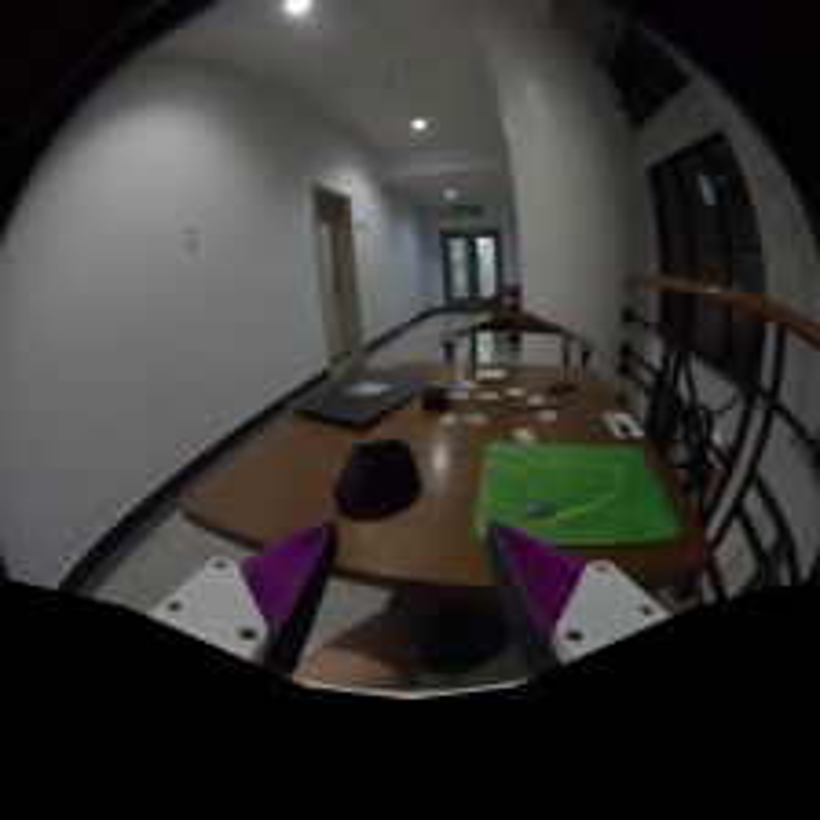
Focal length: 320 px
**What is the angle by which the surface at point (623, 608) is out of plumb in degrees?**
70 deg

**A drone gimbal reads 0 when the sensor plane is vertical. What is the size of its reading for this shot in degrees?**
23 deg

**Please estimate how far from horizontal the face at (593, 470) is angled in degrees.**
1 deg

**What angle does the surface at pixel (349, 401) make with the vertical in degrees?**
89 deg

